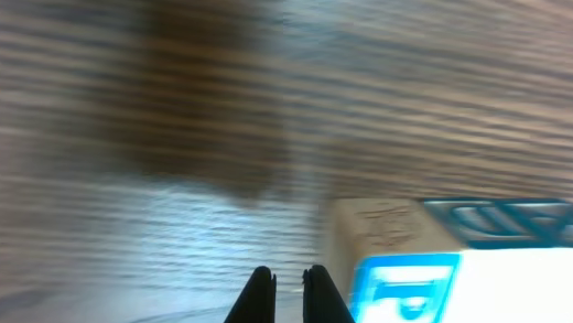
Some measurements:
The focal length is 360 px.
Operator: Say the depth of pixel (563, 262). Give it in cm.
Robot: The camera is 10.3 cm from pixel (563, 262).
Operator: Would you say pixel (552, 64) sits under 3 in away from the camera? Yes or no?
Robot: No.
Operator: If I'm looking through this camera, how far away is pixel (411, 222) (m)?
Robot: It's 0.107 m away.
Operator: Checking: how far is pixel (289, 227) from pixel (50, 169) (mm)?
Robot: It's about 72 mm.
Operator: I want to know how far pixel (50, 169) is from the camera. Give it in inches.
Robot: It's roughly 3.9 in from the lens.
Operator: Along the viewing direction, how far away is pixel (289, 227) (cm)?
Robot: Estimated at 11.8 cm.
